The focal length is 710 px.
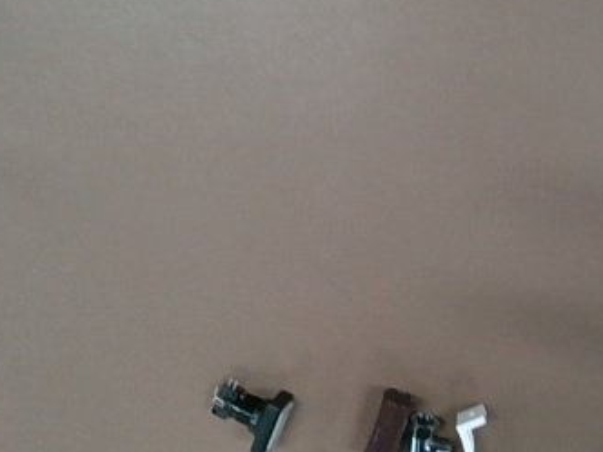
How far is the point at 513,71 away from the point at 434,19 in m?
0.073

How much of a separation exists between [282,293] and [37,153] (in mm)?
229

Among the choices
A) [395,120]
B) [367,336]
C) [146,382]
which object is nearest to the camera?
[395,120]

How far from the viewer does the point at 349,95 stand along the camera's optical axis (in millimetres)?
561

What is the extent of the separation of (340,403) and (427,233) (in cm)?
17.0

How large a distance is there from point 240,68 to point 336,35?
0.080 m

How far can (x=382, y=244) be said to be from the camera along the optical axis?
0.579 m

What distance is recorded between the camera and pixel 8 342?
0.656 m

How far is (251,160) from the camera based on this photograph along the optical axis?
58.5 centimetres

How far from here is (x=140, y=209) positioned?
610 millimetres

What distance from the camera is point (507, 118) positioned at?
0.541 metres

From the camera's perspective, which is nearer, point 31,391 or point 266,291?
point 266,291

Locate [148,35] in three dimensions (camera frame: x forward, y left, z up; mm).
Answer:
(580, 117, 148)

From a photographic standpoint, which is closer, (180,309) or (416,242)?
(416,242)

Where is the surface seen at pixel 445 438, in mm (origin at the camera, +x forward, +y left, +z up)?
(600, -126, -187)

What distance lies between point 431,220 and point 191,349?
23.6 centimetres

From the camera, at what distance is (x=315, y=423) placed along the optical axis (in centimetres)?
62.1

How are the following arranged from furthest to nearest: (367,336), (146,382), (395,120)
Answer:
(146,382) → (367,336) → (395,120)

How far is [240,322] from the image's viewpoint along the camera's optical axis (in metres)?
0.615

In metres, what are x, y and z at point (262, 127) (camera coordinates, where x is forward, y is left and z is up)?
(0.579, 0.029, 0.078)

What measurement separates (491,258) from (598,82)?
0.163 meters

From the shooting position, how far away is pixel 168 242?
612 mm

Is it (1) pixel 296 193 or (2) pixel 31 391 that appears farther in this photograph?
(2) pixel 31 391
